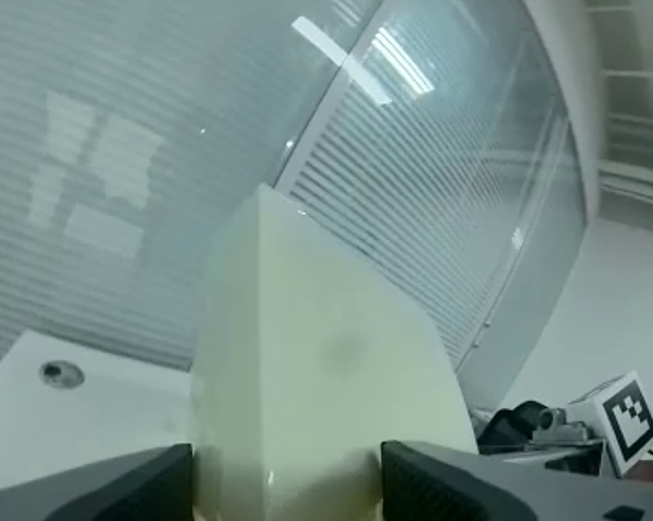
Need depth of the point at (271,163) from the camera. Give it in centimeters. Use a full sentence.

The photo places the point at (271,163) at a depth of 51.3 cm.

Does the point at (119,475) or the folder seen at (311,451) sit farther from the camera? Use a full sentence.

Of the point at (119,475) and the folder seen at (311,451), the camera is farther from the folder seen at (311,451).

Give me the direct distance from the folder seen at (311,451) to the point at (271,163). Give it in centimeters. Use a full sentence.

The segment joining the folder seen at (311,451) and the point at (271,163) has a length of 51.3 cm.

